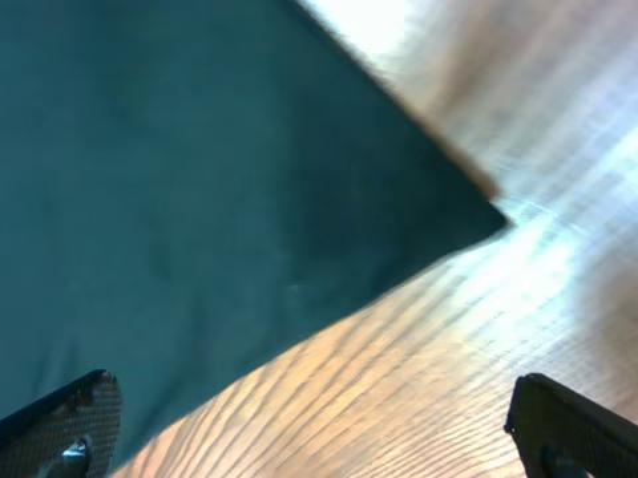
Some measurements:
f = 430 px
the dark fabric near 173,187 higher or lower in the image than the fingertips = higher
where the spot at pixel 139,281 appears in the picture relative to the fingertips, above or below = above
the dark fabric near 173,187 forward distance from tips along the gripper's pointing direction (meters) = 0.097
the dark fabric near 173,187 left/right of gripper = left
